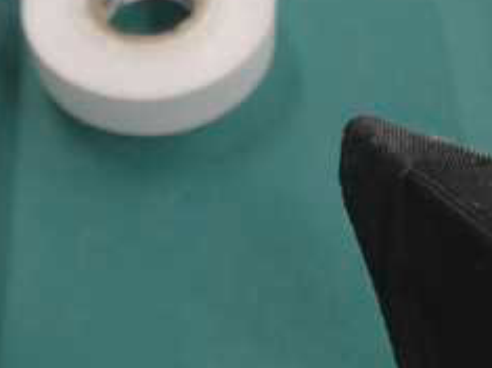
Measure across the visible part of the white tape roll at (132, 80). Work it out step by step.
Actual span ≈ 7.4 cm
Edges: (24, 19), (275, 19)
Span in pixels = 275 - 24 = 251 px
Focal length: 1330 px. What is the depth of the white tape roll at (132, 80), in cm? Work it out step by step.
Distance = focal length × actual span / span in pixels = 1330 × 7.4 / 251 = 39.2 cm
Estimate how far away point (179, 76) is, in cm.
37.9
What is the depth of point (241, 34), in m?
0.38
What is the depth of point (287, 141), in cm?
38.5
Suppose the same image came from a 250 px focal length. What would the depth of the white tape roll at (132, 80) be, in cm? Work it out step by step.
Distance = focal length × actual span / span in pixels = 250 × 7.4 / 251 = 7.4 cm
